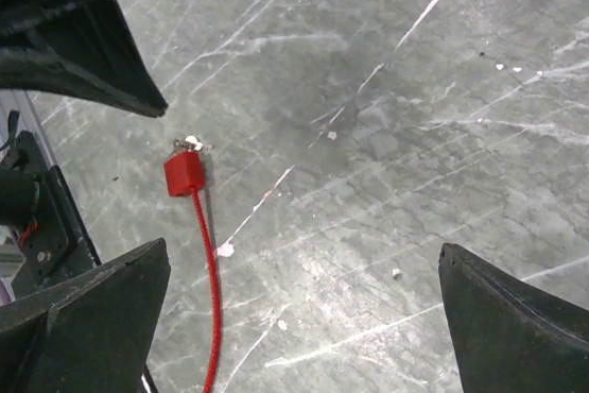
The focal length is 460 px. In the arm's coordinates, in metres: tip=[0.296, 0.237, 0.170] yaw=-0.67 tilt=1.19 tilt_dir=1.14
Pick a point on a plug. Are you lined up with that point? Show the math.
Plug: pixel (184, 170)
Spot straight below the gripper: (445, 282)
Error right in the image ≈ -0.211 m
Error up in the image ≈ 0.099 m
Image right, in the arm's axes = (cos(yaw), sin(yaw)) = (cos(-0.67), sin(-0.67)) = (0.784, -0.621)
Image up, in the arm's axes = (-sin(yaw), cos(yaw)) = (0.621, 0.784)
Move = error right * image right + error up * image up = -0.211 * (0.784, -0.621) + 0.099 * (0.621, 0.784) = (-0.104, 0.209) m
New position = tip + move = (0.296, 0.237) + (-0.104, 0.209) = (0.192, 0.446) m
Length of the move = sqrt((-0.104)^2 + 0.209^2) = 0.233 m
Lined up (within 0.02 m)? 0.233 >= 0.02, so no
